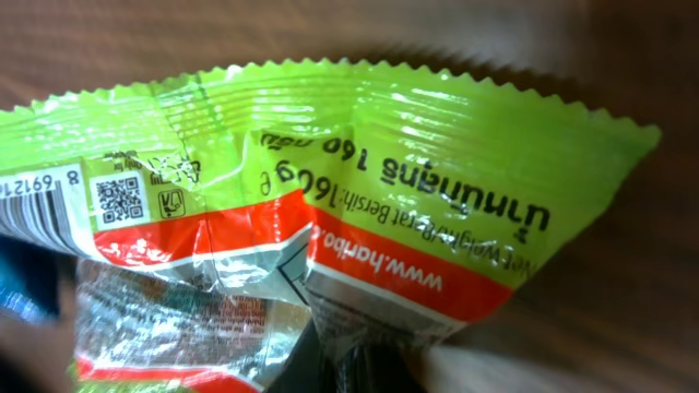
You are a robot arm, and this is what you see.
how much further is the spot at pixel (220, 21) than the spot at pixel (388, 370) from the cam 2.1 centimeters more distance.
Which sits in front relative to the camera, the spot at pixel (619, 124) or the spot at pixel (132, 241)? The spot at pixel (619, 124), I think.
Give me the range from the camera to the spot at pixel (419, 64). Estimated at 6.5 centimeters.
